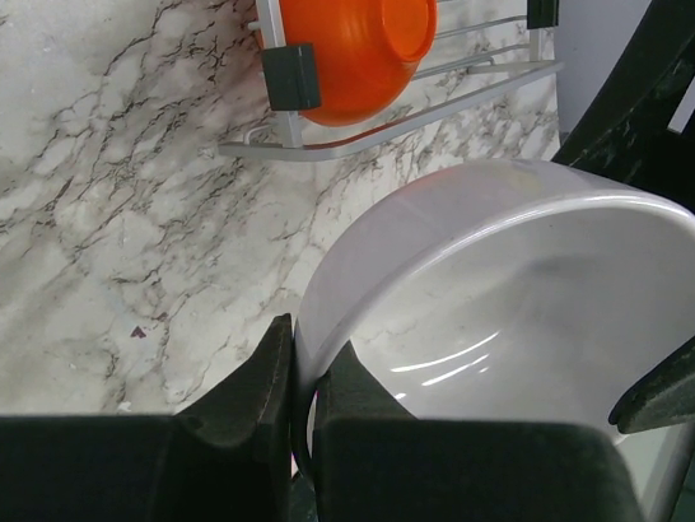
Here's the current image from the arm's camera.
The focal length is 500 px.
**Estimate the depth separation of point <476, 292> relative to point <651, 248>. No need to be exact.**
about 0.04 m

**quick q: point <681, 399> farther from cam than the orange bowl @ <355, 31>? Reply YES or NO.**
NO

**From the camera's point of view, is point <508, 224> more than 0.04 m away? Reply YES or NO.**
YES

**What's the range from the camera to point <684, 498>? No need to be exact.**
about 2.39 m

